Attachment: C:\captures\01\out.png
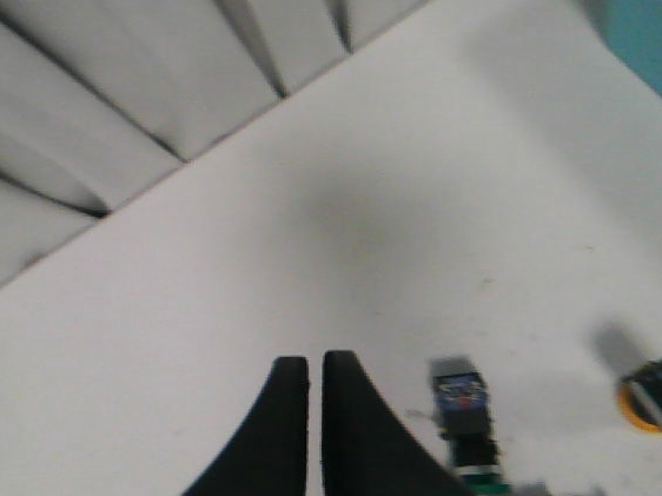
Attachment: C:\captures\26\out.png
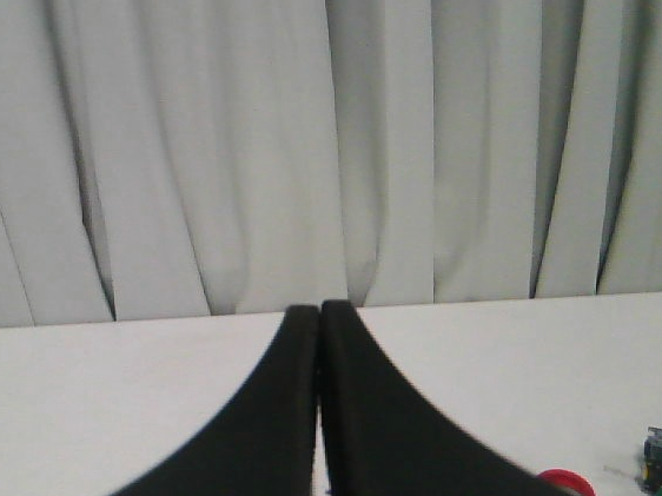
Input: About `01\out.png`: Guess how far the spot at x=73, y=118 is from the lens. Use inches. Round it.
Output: 16 inches
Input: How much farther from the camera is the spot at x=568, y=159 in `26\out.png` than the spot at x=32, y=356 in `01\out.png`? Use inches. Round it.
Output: 4 inches
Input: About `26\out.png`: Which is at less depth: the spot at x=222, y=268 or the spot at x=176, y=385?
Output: The spot at x=176, y=385
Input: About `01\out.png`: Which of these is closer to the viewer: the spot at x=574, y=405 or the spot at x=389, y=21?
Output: The spot at x=574, y=405
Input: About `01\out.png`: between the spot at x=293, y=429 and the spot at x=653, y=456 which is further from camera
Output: The spot at x=653, y=456
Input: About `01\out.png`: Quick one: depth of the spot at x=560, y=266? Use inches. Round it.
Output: 18 inches
